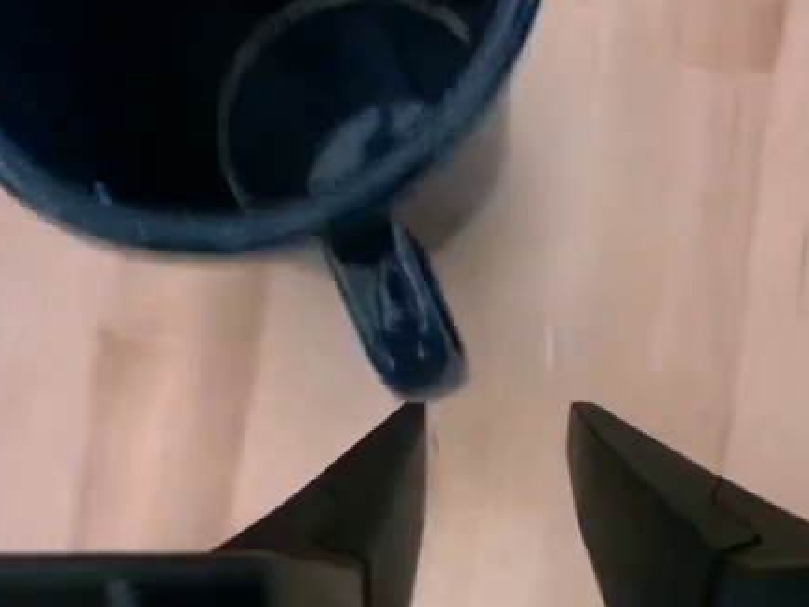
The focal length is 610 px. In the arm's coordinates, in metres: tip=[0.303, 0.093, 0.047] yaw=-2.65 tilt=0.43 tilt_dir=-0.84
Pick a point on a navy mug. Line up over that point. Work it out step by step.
Navy mug: pixel (216, 120)
Going straight down, the gripper lands at: (514, 402)
Error right in the image ≈ -0.082 m
Error up in the image ≈ 0.078 m
Image right, in the arm's axes = (cos(yaw), sin(yaw)) = (cos(-2.65), sin(-2.65)) = (-0.882, -0.472)
Image up, in the arm's axes = (-sin(yaw), cos(yaw)) = (0.472, -0.882)
Move = error right · image right + error up · image up = -0.082 · (-0.882, -0.472) + 0.078 · (0.472, -0.882) = (0.109, -0.030) m
Goal = tip + move = (0.303, 0.093) + (0.109, -0.030) = (0.412, 0.063) m
Distance to move = √(0.109² + (-0.030)²) = 0.113 m
Lined up before the move (within 0.02 m)? 0.113 ≥ 0.02, so no
